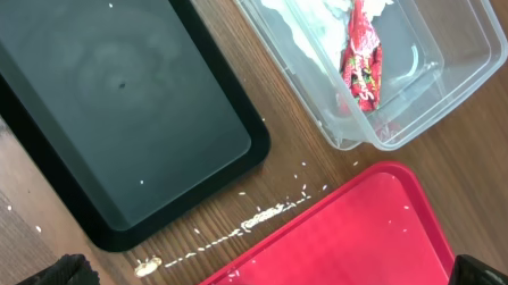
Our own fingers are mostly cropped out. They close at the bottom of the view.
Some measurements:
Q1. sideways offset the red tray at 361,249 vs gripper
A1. Right: 106 mm

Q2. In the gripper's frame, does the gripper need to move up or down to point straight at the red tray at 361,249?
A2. Down

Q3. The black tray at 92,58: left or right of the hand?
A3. Left

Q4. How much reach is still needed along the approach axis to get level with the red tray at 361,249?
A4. Approximately 266 mm

